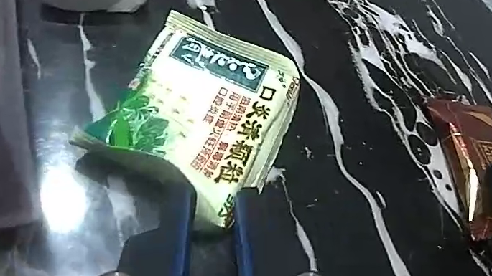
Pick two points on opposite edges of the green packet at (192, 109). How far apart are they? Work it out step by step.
Physical size ≈ 5.3 cm
Opposite edges: (138, 70), (271, 167)
Size in the image = √((271 - 138)² + (167 - 70)²) = 165 px
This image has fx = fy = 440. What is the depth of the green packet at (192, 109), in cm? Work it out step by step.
Distance from the camera = focal length × physical size / size in the image = 440 × 5.3 / 165 = 14.1 cm
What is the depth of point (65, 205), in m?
0.121
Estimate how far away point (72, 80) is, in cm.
14.9
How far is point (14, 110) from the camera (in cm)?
9.9
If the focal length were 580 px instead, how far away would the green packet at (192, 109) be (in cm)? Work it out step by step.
Distance from the camera = focal length × physical size / size in the image = 580 × 5.3 / 165 = 18.6 cm
